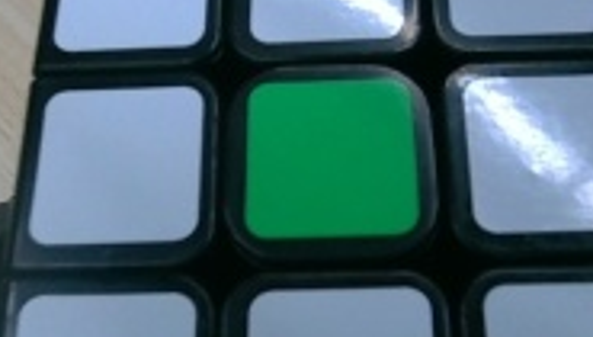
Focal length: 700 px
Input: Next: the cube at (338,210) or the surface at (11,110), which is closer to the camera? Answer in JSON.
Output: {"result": "cube at (338,210)"}
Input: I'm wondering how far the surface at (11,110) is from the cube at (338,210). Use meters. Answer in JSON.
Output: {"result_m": 0.092}
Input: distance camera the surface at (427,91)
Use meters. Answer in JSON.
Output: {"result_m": 0.064}
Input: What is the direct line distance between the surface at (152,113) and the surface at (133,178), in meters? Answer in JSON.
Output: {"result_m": 0.006}
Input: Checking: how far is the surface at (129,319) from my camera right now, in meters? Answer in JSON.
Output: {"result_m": 0.056}
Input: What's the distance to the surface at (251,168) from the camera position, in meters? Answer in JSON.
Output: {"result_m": 0.061}
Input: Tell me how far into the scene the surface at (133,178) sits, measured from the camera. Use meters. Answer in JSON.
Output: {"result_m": 0.061}
